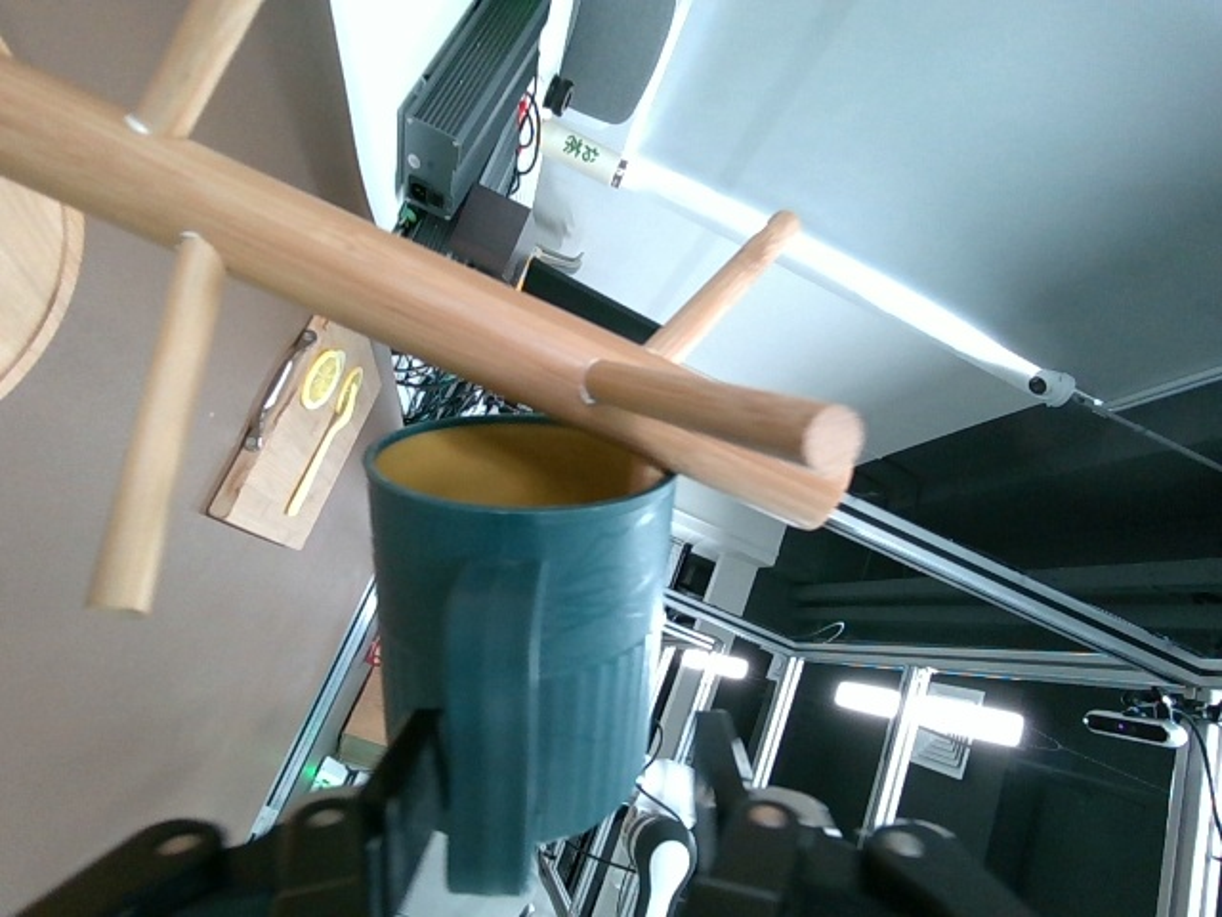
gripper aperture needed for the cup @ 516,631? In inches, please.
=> 2.6in
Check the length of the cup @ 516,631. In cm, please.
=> 11.1cm
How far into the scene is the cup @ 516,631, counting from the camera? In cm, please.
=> 15.0cm
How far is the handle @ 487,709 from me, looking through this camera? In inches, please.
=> 5.9in
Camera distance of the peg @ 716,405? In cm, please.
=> 13.8cm
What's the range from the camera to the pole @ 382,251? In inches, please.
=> 6.4in
